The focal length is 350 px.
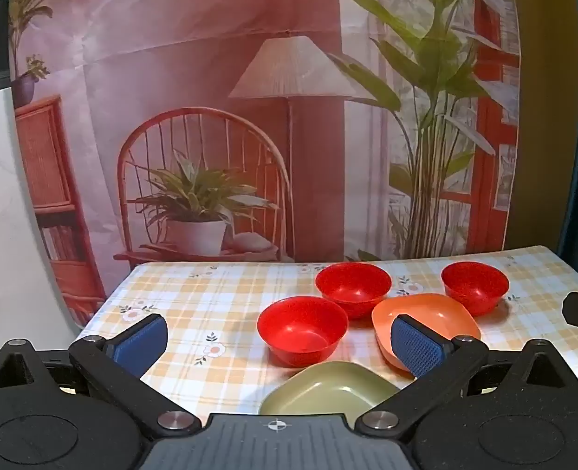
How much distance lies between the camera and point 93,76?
27.43 inches

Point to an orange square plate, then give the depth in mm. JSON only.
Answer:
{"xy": [438, 316], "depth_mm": 533}

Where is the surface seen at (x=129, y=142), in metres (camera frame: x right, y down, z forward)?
(-0.390, -0.228, 0.763)

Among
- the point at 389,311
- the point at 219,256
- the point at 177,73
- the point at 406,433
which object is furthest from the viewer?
the point at 219,256

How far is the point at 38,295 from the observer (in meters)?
1.02

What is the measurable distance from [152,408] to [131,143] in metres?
0.83

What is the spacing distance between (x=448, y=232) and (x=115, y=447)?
0.87 meters

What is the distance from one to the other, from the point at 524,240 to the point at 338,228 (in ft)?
1.78

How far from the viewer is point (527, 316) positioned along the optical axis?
1.640 ft

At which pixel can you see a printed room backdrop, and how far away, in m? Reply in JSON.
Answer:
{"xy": [238, 107], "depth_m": 0.734}

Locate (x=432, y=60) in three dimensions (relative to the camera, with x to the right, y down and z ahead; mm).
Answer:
(329, -392, 658)

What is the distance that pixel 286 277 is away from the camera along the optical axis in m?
0.69

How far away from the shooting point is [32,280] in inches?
39.38

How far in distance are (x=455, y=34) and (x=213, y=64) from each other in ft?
1.84

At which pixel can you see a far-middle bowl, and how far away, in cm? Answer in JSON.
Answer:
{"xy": [353, 284], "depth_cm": 62.0}

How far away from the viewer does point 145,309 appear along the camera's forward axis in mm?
605

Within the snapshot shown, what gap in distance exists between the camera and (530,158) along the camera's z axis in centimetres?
71.4

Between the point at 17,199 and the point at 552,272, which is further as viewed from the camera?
the point at 17,199

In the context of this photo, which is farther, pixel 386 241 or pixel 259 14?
pixel 386 241

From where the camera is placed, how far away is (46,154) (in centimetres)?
77.9

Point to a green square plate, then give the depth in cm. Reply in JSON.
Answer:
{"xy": [322, 391], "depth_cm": 41.3}
